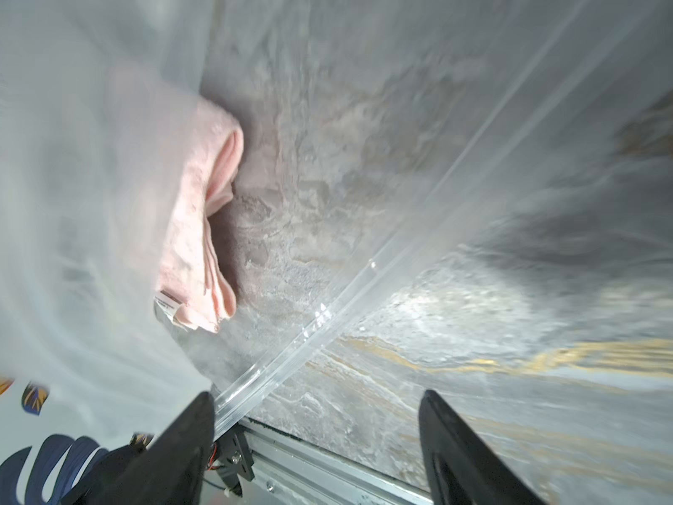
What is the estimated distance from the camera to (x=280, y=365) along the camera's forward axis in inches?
9.66

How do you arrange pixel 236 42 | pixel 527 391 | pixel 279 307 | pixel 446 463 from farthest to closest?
pixel 279 307 > pixel 236 42 > pixel 527 391 > pixel 446 463

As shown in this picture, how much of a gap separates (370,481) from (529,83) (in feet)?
0.814

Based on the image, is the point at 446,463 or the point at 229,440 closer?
the point at 446,463

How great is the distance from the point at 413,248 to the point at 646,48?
9.7cm

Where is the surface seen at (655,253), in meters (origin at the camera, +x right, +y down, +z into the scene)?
(0.107, 0.000, 0.101)

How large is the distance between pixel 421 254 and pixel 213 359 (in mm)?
283

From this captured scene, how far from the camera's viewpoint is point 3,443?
1.419 feet

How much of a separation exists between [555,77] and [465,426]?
0.365 ft

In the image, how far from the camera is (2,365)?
0.446m

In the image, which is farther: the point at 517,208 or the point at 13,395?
the point at 13,395

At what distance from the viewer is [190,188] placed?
20.7cm

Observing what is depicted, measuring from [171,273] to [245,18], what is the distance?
194 millimetres

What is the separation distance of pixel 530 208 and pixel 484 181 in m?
0.020

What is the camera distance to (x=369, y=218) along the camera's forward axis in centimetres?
15.8

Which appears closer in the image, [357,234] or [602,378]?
[602,378]

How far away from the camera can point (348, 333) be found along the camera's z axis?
0.189 meters

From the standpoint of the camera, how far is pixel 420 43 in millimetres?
123

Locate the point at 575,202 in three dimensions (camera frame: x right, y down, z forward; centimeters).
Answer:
(8.7, -1.7, 10.8)

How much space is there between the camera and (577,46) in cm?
9.8

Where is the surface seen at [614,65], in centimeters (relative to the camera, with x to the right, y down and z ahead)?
(8.8, -5.6, 9.4)

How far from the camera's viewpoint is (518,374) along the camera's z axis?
136 millimetres

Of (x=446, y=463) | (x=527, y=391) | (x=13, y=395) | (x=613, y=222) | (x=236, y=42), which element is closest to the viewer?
(x=446, y=463)
